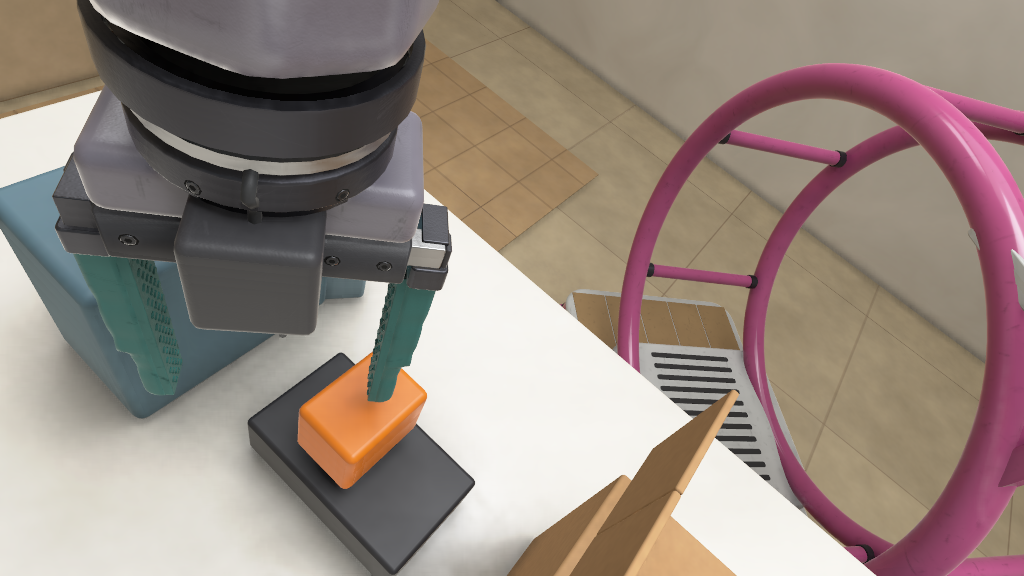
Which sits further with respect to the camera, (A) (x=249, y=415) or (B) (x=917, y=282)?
(B) (x=917, y=282)

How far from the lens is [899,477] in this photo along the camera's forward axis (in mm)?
1676

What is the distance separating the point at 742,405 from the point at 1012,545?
1.10 metres

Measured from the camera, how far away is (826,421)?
1717 millimetres

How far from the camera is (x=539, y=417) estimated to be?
0.42 meters

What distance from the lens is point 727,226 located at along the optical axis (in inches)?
84.11

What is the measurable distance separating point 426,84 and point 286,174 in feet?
6.83

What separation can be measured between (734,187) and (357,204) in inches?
93.68

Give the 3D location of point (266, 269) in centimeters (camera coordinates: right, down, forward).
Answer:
(-5.8, -0.4, 13.5)

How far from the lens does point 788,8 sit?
6.321 ft

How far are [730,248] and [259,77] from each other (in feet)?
6.98

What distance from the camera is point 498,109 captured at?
6.928ft

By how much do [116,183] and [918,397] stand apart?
91.26 inches

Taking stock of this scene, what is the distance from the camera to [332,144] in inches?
4.73

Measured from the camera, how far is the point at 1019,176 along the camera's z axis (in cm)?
178.4

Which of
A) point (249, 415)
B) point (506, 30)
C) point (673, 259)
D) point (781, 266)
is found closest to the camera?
point (249, 415)

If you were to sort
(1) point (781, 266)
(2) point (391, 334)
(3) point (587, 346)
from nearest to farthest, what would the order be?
(2) point (391, 334) → (3) point (587, 346) → (1) point (781, 266)

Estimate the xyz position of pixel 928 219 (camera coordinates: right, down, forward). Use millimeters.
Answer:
(1451, -239, 1997)

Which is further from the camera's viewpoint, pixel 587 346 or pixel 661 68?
pixel 661 68

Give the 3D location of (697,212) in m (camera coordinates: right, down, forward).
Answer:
(0.690, -0.281, 2.130)

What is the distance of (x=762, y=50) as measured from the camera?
2.04m

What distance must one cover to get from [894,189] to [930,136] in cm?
164.2
